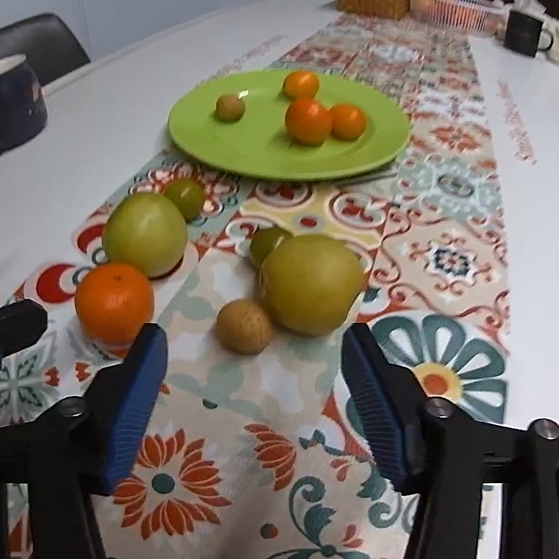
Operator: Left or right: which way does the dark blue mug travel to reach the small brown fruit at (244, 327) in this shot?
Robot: right
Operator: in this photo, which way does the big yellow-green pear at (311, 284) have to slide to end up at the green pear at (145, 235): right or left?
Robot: left
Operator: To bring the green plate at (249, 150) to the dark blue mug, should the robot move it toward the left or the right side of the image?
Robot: left
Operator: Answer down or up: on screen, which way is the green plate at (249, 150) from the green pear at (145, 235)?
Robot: up
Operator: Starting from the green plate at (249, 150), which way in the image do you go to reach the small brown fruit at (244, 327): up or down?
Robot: down
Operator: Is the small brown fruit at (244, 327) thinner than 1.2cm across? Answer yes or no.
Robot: no
